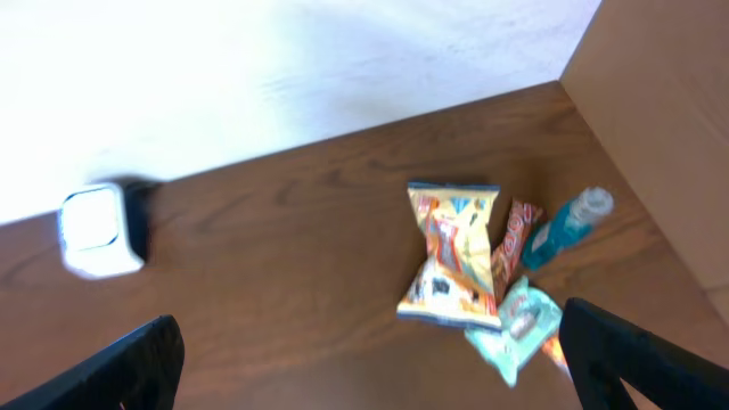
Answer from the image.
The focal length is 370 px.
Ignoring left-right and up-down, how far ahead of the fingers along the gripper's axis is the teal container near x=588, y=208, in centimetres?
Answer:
29.8
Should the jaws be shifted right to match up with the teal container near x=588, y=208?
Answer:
yes
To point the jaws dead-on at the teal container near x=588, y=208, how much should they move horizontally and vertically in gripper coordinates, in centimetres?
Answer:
right: 25.0 and down: 10.3
